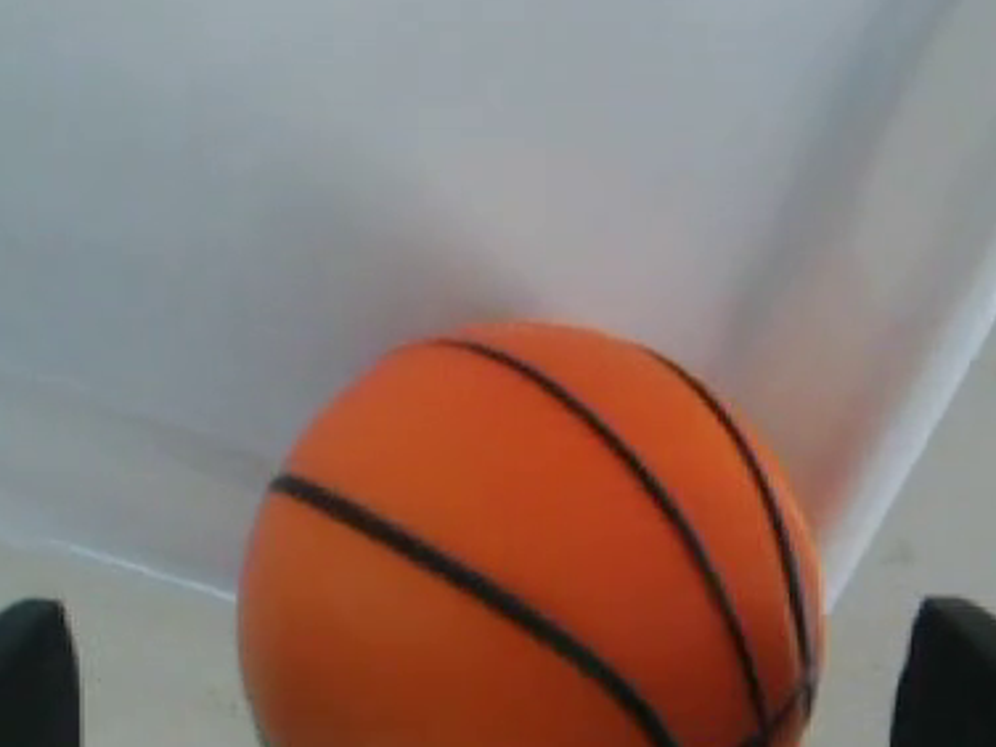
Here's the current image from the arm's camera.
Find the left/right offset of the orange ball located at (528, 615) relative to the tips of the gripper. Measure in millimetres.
Right 3 mm
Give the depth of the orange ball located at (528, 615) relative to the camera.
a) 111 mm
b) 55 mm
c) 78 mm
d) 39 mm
a)
